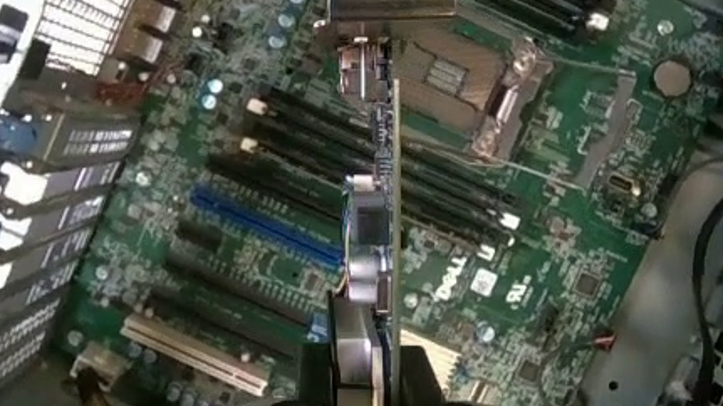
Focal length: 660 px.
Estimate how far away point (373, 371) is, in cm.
13.2
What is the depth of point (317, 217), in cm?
36.5
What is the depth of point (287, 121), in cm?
36.0
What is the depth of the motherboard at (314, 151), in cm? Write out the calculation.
Physical size ≈ 29.0 cm
Opposite edges: (143, 76), (627, 288)
Apparent size = √((627 − 143)² + (288 − 76)²) = 528 px
Depth = focal length × physical size ÷ apparent size = 660 × 29.0 ÷ 528 = 36.2 cm
